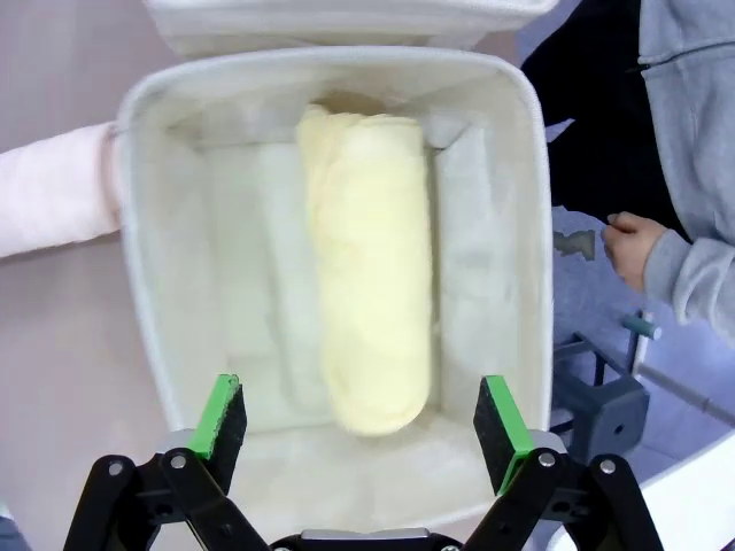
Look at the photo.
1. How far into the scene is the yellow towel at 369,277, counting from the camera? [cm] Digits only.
23.9
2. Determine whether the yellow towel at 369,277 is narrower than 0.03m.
No.
